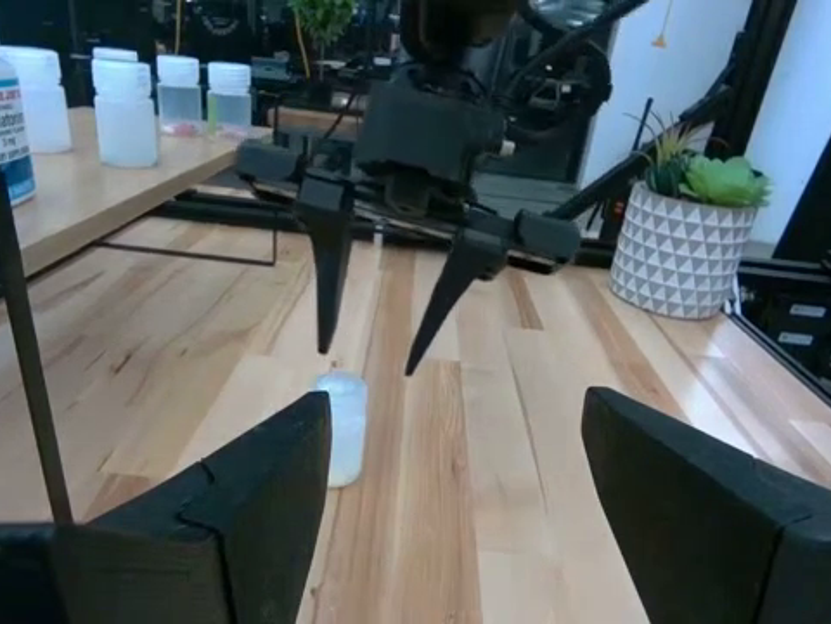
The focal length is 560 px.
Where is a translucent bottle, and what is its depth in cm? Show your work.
Position in the image: (179, 68)
Endpoints: (180, 56), (180, 136)
Size in the image = 136 − 56 = 80 px
Real size ≈ 6.0 cm
Distance from the camera = focal length × real size ÷ size in the image = 560 × 6.0 ÷ 80 = 42.0 cm
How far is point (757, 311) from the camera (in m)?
0.74
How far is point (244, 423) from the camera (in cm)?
37.0
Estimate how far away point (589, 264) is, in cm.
74.9
